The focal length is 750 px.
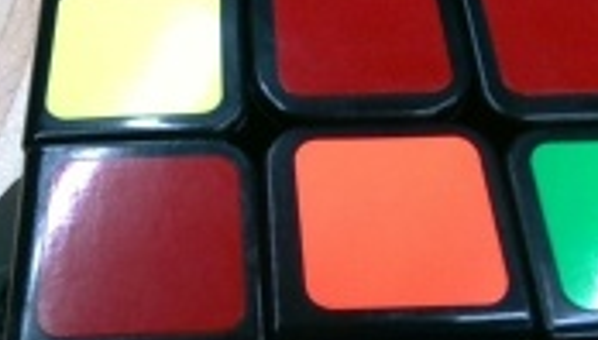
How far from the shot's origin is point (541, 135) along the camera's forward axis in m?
0.06

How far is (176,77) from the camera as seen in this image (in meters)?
0.07

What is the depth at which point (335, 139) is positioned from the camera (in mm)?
62

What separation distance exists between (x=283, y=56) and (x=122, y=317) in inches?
1.07

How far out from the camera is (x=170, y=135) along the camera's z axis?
0.06 meters

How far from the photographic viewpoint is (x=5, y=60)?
13.6 centimetres

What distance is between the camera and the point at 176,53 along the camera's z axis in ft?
0.22

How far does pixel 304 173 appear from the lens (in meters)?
0.06

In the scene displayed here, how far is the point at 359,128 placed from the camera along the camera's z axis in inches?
2.47

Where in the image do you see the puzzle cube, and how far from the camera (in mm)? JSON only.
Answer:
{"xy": [372, 145], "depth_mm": 62}

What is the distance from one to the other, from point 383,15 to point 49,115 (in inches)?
1.22

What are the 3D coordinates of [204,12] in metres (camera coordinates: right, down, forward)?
(-0.009, -0.014, 0.069)

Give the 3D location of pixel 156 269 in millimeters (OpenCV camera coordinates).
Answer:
(-11, 8, 55)

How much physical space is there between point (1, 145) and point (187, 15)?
71 millimetres

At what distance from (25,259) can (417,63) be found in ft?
0.12
